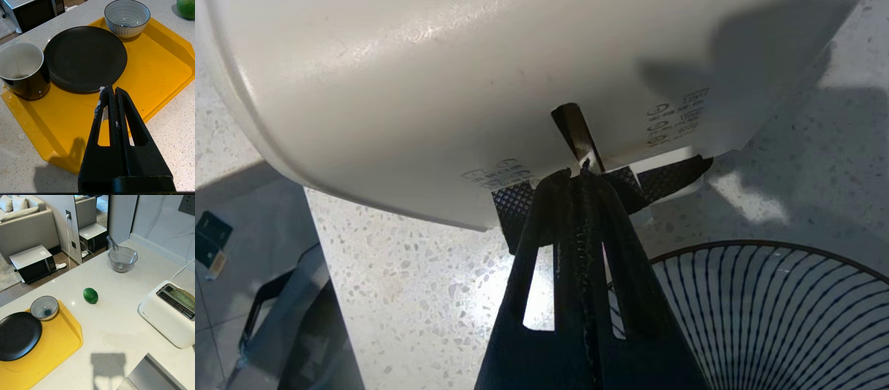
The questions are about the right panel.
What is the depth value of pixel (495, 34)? About 3.0 inches.
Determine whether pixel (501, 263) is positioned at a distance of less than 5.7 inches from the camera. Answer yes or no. No.
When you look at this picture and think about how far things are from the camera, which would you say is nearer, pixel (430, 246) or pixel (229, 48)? Pixel (229, 48).
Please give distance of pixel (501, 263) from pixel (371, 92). About 6.6 inches.
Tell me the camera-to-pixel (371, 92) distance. About 3.3 inches.
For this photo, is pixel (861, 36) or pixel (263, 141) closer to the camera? Pixel (263, 141).
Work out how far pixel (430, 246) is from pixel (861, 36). About 8.9 inches.
